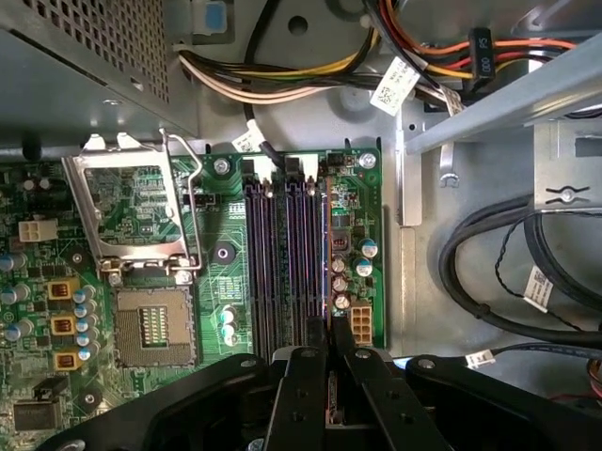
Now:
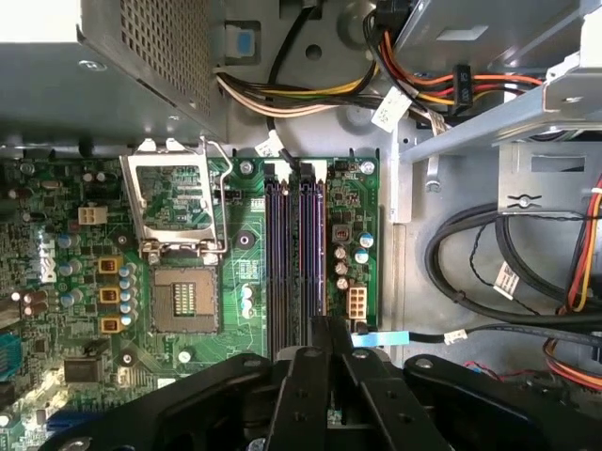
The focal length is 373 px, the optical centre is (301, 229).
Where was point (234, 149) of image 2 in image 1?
[208, 145]
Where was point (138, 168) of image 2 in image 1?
[89, 171]
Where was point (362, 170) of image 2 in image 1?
[361, 164]
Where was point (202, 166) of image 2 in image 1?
[164, 166]
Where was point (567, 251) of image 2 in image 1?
out of view
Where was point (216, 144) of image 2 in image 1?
[180, 138]
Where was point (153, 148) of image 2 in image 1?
[102, 146]
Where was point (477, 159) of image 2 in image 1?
[498, 146]
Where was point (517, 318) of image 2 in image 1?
[553, 335]
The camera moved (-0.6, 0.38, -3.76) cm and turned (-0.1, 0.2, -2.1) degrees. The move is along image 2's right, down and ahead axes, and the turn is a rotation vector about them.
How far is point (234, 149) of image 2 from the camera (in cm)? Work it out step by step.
Same point in image 1: (208, 145)
Lens distortion: small
Without the rotation = (208, 145) rotated by (0.1, -0.2, 2.1) degrees = (210, 141)
Shift in x = 210 − 234 = -24 px
Pixels from centre = 210 − 301 = -91 px
Depth = (focal length × move right − pixels from centre × move ahead) / shift = (373 × (-0.6) − (-91) × (-3.76)) / (-24) = (-223.8 − 342.16) / (-24) = -565.96 / (-24) = 23.6 cm
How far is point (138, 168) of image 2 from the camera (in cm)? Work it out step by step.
Same point in image 1: (89, 171)
Lens distortion: small
Without the rotation = (89, 171) rotated by (0.1, -0.2, 2.1) degrees = (89, 162)
Shift in x = 89 − 138 = -49 px
Pixels from centre = 89 − 301 = -212 px
Depth = (focal length × move right − pixels from centre × move ahead) / shift = (373 × (-0.6) − (-212) × (-3.76)) / (-49) = (-223.8 − 797.12) / (-49) = -1020.92 / (-49) = 20.8 cm
